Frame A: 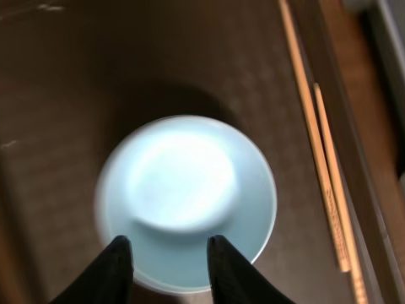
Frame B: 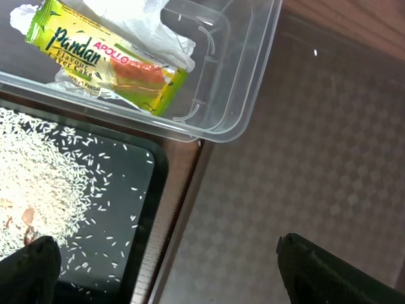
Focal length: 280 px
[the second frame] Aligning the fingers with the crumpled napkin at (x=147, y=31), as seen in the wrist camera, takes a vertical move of 62mm up.
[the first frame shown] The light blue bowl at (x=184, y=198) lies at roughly 229mm from the camera.
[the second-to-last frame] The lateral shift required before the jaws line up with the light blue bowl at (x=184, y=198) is 16mm right.
